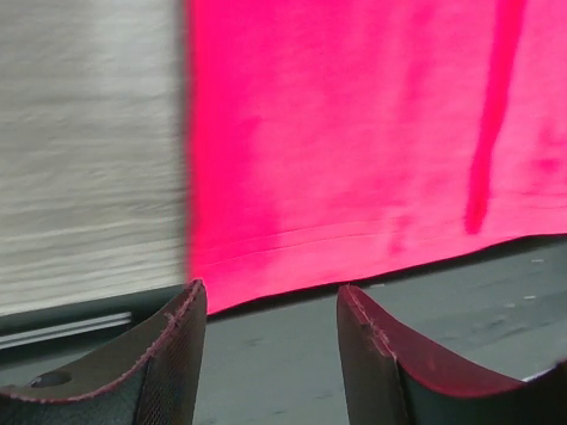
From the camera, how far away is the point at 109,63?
15.2 cm

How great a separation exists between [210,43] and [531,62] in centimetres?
15.8

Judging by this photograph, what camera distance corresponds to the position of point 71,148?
0.508 feet

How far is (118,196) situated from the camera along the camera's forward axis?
0.17 meters

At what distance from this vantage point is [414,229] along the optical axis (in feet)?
0.74

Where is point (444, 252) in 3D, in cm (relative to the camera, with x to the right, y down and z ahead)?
(8.4, 2.1, 24.2)

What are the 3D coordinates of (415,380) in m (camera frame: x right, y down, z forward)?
(0.021, 0.026, 0.072)

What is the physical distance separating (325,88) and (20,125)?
107 mm

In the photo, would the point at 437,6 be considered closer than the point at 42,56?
No

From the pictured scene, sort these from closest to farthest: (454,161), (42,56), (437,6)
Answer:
1. (42,56)
2. (437,6)
3. (454,161)

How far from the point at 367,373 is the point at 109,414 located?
0.06 m

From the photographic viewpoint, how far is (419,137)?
8.31 inches

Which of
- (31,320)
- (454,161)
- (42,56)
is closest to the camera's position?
(42,56)

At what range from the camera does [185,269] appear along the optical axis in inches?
7.37

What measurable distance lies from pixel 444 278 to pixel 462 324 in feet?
0.13

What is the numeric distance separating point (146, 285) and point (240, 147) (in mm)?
65

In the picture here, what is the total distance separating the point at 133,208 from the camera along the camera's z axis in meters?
0.17

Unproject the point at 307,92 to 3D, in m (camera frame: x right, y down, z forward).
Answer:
(0.009, -0.045, 0.181)

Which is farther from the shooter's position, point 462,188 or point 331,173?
point 462,188

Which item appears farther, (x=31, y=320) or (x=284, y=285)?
(x=284, y=285)

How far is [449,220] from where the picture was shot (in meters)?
0.24

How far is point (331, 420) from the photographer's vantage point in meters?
0.25

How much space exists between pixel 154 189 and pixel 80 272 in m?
0.04
